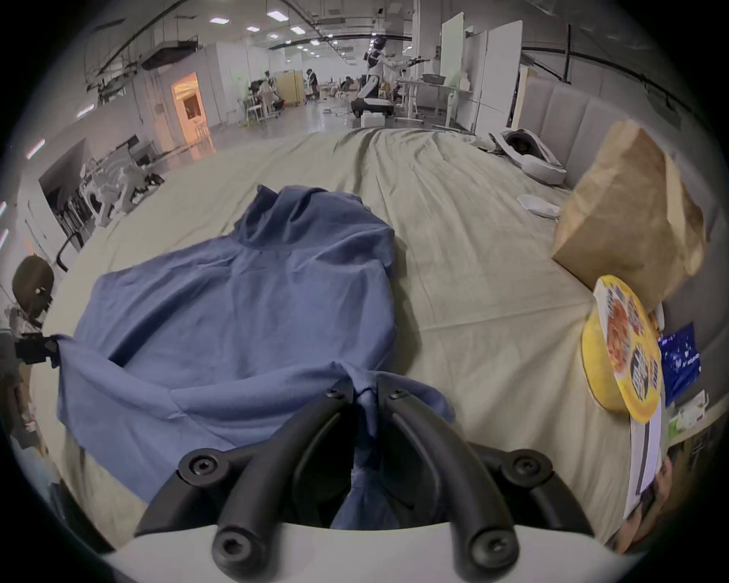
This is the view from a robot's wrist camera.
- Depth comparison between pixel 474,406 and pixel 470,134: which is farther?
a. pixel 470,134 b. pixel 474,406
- a
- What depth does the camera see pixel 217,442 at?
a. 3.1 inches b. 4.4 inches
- b
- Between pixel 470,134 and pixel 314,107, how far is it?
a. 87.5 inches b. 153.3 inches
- b
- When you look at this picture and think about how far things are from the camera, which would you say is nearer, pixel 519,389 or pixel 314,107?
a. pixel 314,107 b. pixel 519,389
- b
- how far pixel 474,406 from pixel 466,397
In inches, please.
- 0.4 inches
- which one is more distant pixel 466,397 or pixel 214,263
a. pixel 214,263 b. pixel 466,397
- a
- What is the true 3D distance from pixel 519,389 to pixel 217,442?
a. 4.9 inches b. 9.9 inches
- b
